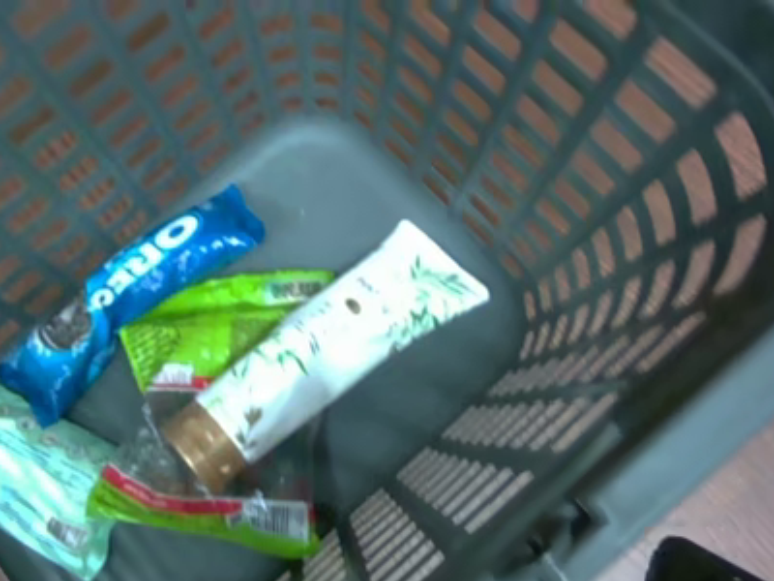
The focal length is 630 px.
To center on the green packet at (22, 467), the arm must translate left.
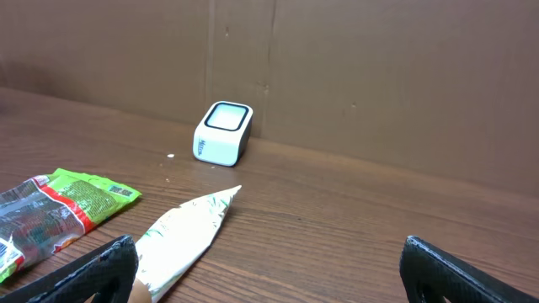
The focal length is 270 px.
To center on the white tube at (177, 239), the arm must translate left.
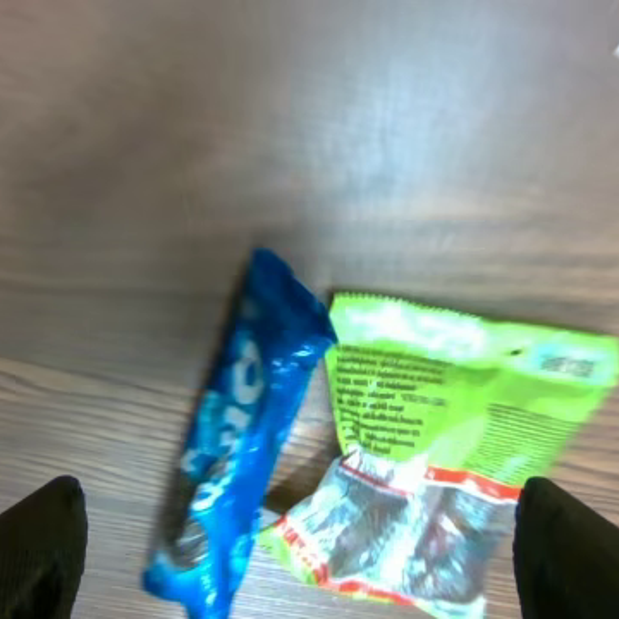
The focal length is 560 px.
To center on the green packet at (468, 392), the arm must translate right.
